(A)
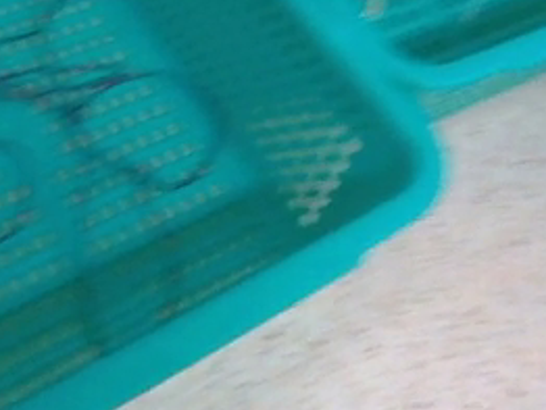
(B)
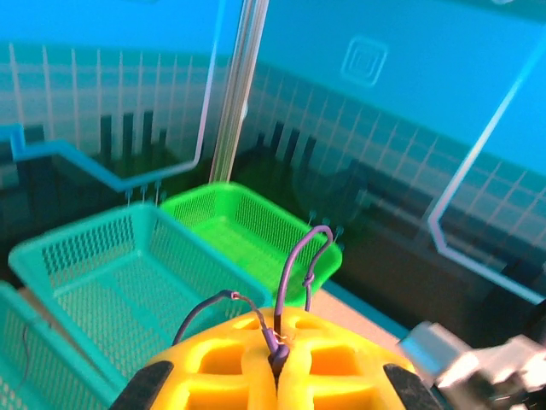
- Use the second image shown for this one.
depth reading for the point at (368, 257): 0.740 meters
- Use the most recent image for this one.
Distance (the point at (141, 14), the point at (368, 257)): 0.633 meters
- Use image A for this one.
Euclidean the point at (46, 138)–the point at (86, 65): 0.053 meters
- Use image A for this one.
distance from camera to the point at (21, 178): 0.415 meters
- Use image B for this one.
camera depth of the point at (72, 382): 0.397 meters
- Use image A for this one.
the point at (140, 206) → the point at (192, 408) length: 0.104 meters
